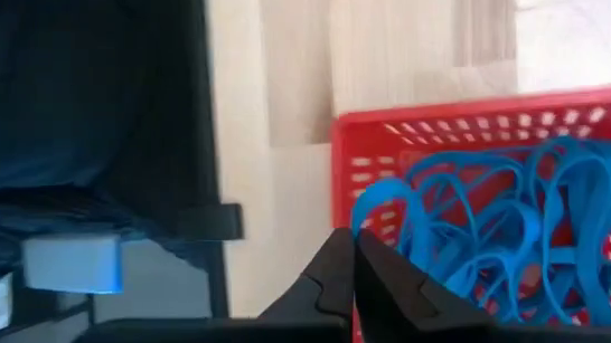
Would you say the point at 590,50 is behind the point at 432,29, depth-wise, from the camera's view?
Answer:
No
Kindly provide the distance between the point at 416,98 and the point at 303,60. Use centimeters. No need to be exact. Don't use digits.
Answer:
Seven centimetres
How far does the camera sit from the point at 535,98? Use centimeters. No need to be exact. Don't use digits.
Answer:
Eleven centimetres
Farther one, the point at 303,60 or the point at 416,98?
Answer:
The point at 303,60
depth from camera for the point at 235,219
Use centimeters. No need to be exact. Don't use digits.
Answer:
Twenty-four centimetres
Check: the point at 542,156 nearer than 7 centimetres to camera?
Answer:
No
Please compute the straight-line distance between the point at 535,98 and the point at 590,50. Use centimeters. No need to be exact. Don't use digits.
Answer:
Seven centimetres
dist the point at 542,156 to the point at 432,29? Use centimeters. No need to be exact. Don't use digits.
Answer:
Eight centimetres
